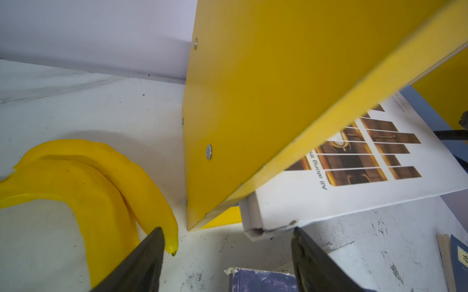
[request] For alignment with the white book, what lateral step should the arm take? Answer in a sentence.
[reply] The off-center distance of the white book from the gripper centerline is 5.6 inches to the right.
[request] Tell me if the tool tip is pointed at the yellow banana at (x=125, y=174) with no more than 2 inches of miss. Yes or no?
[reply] No.
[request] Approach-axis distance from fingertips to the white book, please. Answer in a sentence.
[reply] Along where the gripper points, the separation between its tips and the white book is 2.5 inches.
